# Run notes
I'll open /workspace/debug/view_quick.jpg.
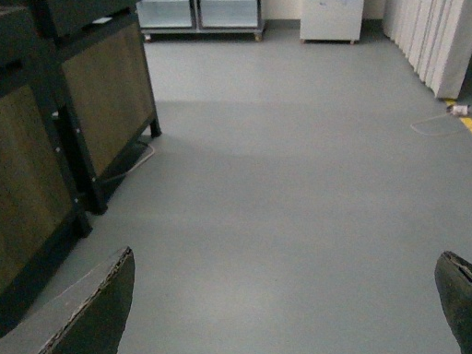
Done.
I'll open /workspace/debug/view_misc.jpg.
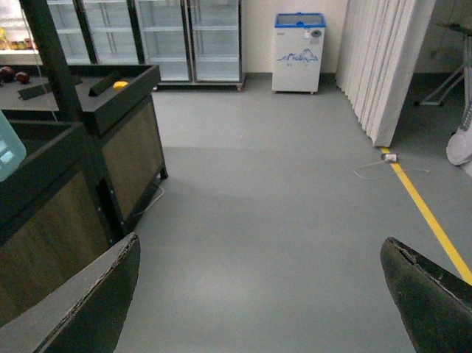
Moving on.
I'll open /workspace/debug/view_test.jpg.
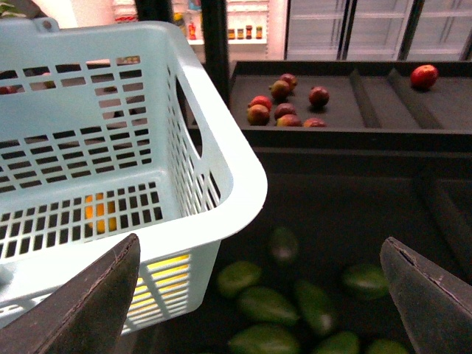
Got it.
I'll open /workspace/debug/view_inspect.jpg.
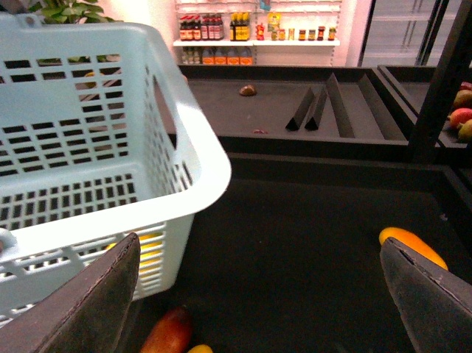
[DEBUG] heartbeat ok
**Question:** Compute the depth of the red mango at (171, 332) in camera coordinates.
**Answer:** 42.8 cm.

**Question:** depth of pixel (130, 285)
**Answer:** 9.2 cm.

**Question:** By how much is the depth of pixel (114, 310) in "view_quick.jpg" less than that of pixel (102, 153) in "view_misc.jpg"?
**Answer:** 102.9 cm.

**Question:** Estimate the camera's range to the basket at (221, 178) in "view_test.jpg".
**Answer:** 18.2 cm.

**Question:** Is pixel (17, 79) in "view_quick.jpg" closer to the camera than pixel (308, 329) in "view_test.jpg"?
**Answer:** No.

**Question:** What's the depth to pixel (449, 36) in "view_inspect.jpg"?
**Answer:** 61.4 cm.

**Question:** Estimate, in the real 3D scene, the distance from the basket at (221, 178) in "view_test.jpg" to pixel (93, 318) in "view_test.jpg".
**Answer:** 11.7 cm.

